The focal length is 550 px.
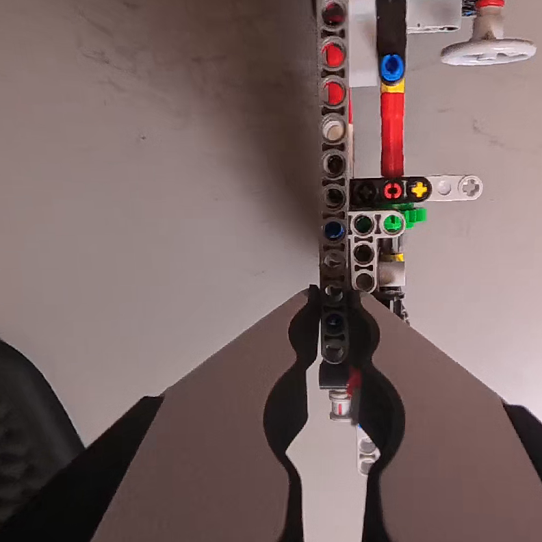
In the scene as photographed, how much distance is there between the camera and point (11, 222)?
0.299m

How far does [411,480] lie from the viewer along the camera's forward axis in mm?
75

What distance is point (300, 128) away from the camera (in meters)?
0.248

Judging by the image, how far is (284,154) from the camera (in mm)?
253

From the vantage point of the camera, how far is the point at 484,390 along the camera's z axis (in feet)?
0.302

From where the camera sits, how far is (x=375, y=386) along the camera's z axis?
100 mm

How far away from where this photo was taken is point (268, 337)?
11.3 cm

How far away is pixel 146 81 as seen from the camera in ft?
0.865
